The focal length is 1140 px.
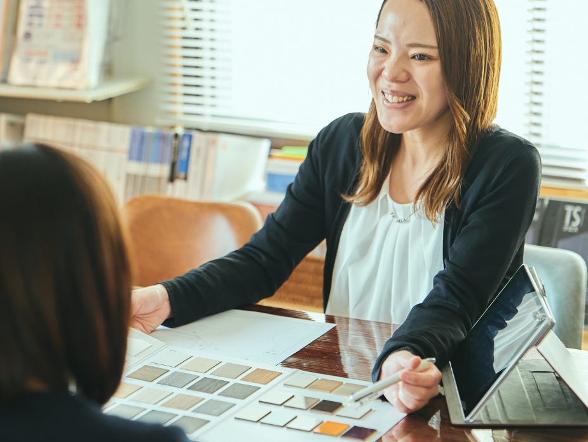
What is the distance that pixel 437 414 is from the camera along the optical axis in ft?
5.25

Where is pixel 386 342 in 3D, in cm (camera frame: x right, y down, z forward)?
(14, 19, 176)

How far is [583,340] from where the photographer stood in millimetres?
2887

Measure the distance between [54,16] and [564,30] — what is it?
1467 mm

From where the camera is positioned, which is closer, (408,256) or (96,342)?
(96,342)

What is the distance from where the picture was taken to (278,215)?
222cm

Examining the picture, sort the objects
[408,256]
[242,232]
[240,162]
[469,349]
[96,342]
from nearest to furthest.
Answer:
1. [96,342]
2. [469,349]
3. [408,256]
4. [242,232]
5. [240,162]

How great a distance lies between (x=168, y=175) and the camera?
132 inches

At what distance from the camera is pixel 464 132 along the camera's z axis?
1.99 metres

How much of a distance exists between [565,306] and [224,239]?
773 millimetres

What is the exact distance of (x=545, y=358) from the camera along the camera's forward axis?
1.55m

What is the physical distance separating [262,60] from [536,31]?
2.69 feet

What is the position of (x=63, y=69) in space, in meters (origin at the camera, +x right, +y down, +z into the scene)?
(-0.69, -0.45, 3.35)

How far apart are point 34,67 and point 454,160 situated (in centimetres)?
179

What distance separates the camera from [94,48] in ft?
11.0

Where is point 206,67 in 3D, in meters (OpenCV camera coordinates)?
(-0.27, -0.47, 3.47)

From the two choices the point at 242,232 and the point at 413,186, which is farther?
the point at 242,232

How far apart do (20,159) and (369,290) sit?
129 centimetres

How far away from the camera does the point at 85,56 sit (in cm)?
331

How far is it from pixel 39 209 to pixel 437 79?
1.18 meters

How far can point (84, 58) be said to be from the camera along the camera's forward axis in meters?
3.31

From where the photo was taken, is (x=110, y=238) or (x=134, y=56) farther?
(x=134, y=56)

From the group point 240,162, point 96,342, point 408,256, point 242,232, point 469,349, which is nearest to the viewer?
point 96,342
